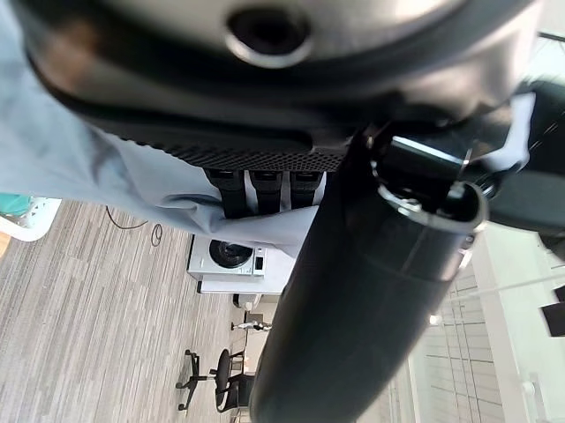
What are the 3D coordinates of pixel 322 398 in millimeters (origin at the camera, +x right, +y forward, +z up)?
(9, 84, -55)

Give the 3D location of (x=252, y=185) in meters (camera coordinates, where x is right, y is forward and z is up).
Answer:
(-0.022, 0.137, 0.019)

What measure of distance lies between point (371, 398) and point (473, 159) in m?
0.074

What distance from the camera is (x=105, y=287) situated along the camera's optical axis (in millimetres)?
1373

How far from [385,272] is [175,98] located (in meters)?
0.058

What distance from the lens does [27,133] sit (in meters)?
0.155

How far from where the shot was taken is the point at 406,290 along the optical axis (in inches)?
2.49

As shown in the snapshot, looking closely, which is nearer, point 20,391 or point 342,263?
point 342,263

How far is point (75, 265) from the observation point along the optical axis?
115.9 cm

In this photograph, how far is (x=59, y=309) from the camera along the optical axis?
1073mm

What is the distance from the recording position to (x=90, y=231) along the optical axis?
4.093ft

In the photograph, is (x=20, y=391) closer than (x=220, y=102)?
No

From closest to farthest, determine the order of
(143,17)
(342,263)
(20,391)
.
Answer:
(143,17) < (342,263) < (20,391)

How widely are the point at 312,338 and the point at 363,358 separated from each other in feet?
0.048

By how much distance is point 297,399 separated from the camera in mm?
86

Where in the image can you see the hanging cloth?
[80,168]

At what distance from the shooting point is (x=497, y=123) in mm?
61
